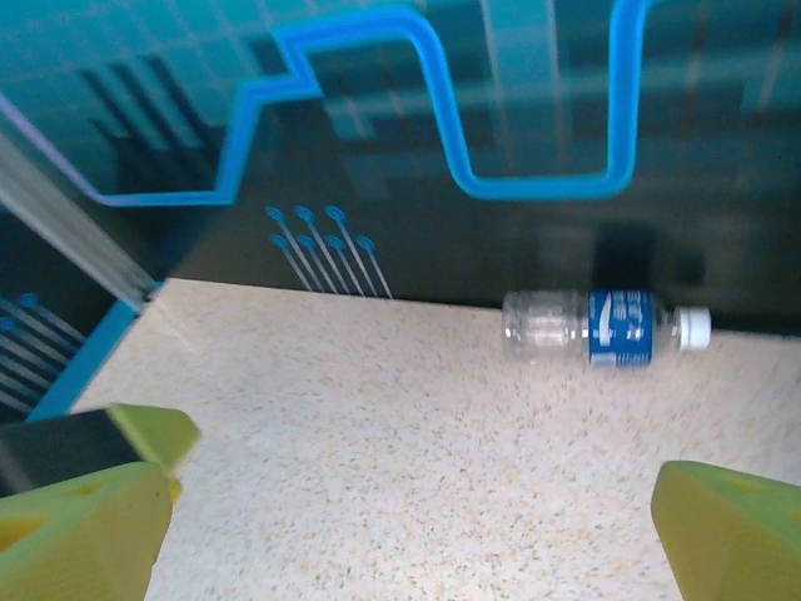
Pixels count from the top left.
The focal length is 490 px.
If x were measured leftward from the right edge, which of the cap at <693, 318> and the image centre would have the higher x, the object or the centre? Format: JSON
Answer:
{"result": "the centre"}
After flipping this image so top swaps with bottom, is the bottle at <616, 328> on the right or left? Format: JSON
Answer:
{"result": "right"}
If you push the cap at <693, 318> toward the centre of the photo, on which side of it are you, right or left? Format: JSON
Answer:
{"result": "right"}
